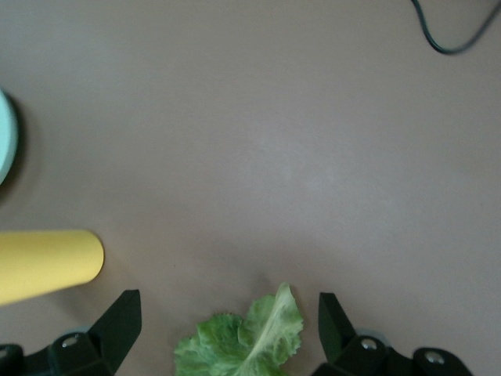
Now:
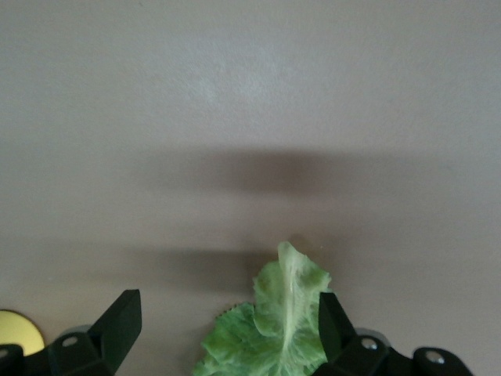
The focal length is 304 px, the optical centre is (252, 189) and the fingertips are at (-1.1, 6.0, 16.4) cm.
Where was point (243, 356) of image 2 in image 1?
[218, 349]
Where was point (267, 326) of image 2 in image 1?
[244, 337]
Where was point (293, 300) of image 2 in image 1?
[271, 324]
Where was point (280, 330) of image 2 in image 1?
[251, 345]
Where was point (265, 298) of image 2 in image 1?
[254, 317]
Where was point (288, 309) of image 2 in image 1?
[265, 329]
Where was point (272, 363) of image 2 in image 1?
[233, 365]
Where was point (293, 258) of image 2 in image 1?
[286, 295]
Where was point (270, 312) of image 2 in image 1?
[251, 329]
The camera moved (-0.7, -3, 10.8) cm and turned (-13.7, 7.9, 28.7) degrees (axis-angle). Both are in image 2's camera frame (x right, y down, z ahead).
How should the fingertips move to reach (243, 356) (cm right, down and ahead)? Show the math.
In image 1: (218, 349)
Lens distortion: small
With the camera's turn undone = (218, 349) rotated by (13.7, -7.9, -28.7) degrees = (240, 275)
Parallax in y = 275 - 356 = -81 px
Pixels from centre = 275 - 189 = 86 px
Depth = (focal length × move down - pixels from centre × move ahead) / parallax = (304 × (-3) - 86 × 10.8) / (-81) = (-912 - 928.8) / (-81) = -1840.8 / (-81) = 22.7 cm
Right of the camera = (x - centre x) × depth / focal length = (243 - 252) × 22.7 / 304 = -0.7 cm
Down from the camera = (y - centre y) × depth / focal length = (356 - 189) × 22.7 / 304 = 12.5 cm
Offset = (right, down, depth) - fingertips = (-0.7, 12.5, 22.7) - (-1.1, 6.0, 16.4) = (0.4, 6.5, 6.3) cm
Between the fingers? no
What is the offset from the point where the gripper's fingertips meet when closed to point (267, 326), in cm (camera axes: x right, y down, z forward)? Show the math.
In image 1: (244, 337)
Lens distortion: small
With the camera's turn undone = (244, 337) rotated by (13.7, -7.9, -28.7) degrees = (255, 254)
Parallax in y = 254 - 326 = -72 px
Pixels from centre = 254 - 189 = 65 px
Depth = (focal length × move down - pixels from centre × move ahead) / parallax = (304 × (-3) - 65 × 10.8) / (-72) = (-912 - 702) / (-72) = -1614 / (-72) = 22.4 cm
Right of the camera = (x - centre x) × depth / focal length = (267 - 252) × 22.4 / 304 = 1.1 cm
Down from the camera = (y - centre y) × depth / focal length = (326 - 189) × 22.4 / 304 = 10.1 cm
Offset = (right, down, depth) - fingertips = (1.1, 10.1, 22.4) - (-1.1, 6.0, 16.4) = (2.2, 4.1, 6.0) cm
Between the fingers? no
